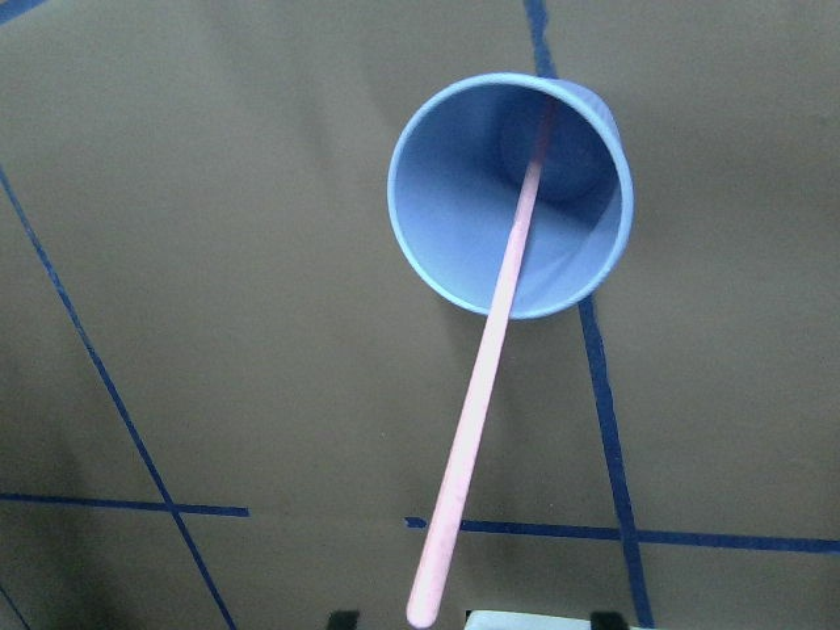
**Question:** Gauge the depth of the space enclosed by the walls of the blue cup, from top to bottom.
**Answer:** 10 cm

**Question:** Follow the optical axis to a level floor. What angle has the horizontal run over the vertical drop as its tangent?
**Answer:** 34°

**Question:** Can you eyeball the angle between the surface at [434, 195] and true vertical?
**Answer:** 11°

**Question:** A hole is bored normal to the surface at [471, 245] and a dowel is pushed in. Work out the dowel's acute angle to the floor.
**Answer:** 9°

